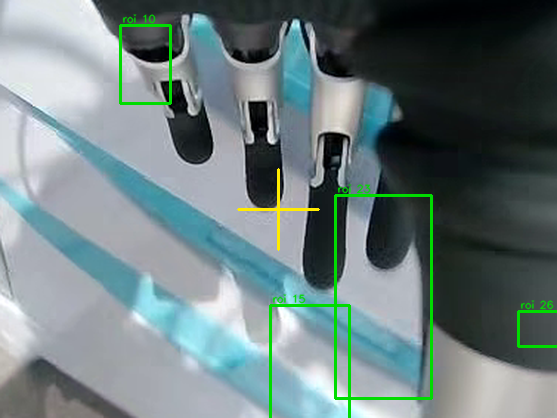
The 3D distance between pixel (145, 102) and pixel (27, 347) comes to 422 millimeters.
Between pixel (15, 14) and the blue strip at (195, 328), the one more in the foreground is pixel (15, 14).
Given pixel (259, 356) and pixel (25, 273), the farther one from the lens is pixel (25, 273).
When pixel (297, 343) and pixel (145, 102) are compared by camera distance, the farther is pixel (297, 343).
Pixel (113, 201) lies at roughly 284 millimeters from the camera.
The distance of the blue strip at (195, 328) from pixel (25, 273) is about 189 millimeters.
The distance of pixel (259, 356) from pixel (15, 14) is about 229 millimeters.
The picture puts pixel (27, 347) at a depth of 515 millimeters.
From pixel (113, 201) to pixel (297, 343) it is 142 millimeters.
